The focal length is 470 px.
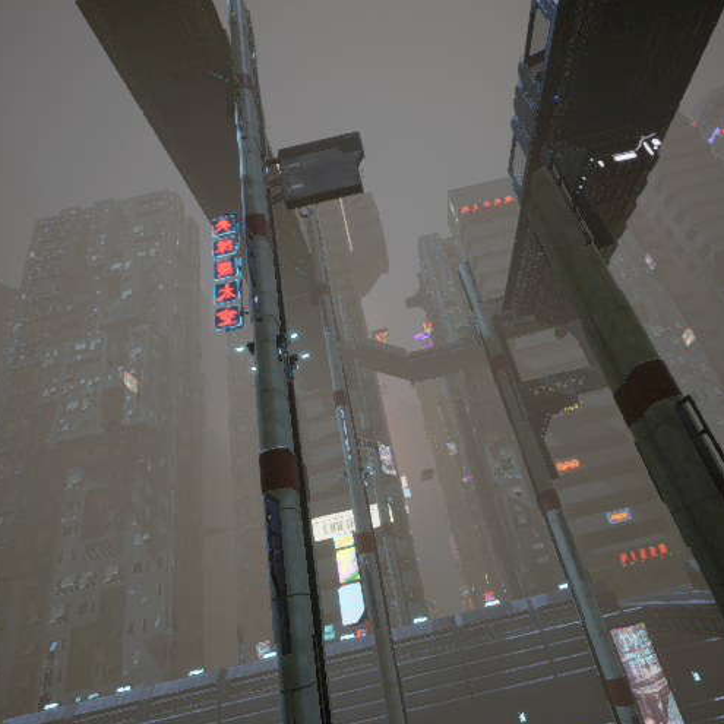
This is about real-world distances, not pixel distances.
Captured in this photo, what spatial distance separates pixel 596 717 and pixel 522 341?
36.0m

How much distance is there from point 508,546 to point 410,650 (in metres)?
20.5

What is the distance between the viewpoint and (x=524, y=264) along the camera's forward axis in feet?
80.5

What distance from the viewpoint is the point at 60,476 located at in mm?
61764

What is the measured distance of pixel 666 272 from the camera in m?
61.1

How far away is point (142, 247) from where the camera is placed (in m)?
79.0

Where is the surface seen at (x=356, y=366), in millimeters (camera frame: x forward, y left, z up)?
(49057, 486, -469)

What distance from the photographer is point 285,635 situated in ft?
34.4

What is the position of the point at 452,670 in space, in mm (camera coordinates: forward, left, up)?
(33133, -6553, -22055)

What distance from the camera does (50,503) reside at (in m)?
60.2

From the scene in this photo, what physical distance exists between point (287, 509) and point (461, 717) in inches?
1186

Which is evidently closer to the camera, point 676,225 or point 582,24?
point 582,24

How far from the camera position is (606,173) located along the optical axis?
17.8m

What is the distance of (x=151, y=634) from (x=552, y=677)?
4099cm

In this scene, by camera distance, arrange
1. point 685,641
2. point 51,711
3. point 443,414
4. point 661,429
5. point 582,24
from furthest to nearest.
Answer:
point 443,414, point 51,711, point 685,641, point 582,24, point 661,429

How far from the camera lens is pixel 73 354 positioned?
66999 mm

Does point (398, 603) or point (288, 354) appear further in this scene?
point (398, 603)

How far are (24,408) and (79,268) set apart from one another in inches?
946

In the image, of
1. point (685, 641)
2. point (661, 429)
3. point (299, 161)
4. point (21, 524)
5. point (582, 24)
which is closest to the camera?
point (661, 429)

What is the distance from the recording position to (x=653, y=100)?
16695 millimetres

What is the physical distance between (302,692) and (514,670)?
96.2 ft

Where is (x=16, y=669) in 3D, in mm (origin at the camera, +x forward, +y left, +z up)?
(51532, 36106, -32309)

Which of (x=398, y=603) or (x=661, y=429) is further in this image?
(x=398, y=603)
